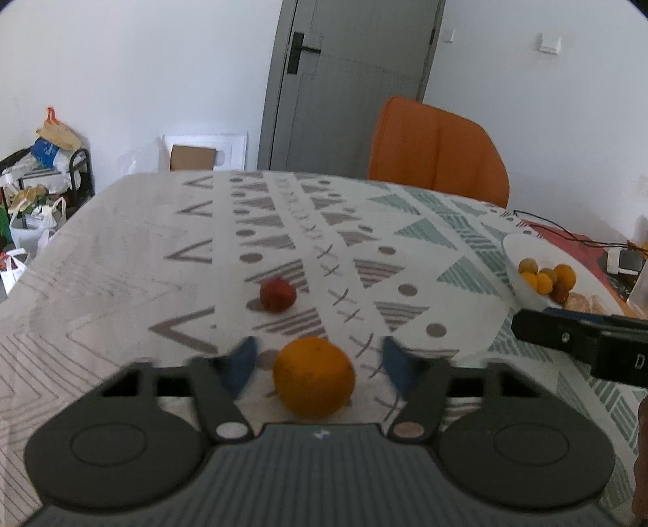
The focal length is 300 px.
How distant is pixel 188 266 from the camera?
22.4 centimetres

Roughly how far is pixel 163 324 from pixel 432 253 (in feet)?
0.85

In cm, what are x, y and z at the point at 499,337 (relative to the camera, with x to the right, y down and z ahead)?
(14.9, 5.4, 21.9)

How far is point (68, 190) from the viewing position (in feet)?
3.64

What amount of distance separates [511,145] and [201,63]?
4.814ft

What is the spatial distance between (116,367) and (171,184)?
0.928ft

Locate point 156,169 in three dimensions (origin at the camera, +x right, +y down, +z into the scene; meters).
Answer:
(-0.791, -0.489, 1.230)

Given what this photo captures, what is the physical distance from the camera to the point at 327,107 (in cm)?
144.5

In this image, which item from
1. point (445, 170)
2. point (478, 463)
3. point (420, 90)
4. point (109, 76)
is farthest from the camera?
point (420, 90)

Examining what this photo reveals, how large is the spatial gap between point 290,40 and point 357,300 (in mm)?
1517

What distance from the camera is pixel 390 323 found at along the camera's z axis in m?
0.22

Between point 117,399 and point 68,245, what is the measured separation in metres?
0.25

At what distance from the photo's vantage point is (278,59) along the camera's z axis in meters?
1.23

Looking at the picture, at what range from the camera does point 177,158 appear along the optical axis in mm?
1367

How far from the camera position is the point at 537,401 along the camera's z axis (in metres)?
0.06

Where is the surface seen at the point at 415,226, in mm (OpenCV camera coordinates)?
(114, -56, 356)

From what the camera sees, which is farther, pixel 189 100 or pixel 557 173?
pixel 189 100

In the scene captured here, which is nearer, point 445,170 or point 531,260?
point 531,260

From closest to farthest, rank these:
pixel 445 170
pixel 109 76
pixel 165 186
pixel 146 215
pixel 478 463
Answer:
pixel 478 463
pixel 146 215
pixel 165 186
pixel 445 170
pixel 109 76

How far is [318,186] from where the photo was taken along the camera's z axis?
1.327 feet

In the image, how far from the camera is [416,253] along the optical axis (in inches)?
11.83

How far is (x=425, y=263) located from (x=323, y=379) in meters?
0.19
